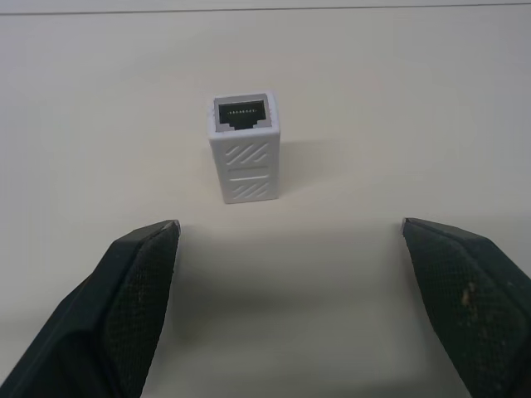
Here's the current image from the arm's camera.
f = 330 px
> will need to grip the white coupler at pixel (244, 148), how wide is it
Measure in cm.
1.8cm
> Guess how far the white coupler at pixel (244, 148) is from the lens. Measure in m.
0.091m
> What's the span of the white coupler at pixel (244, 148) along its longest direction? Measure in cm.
3.5cm
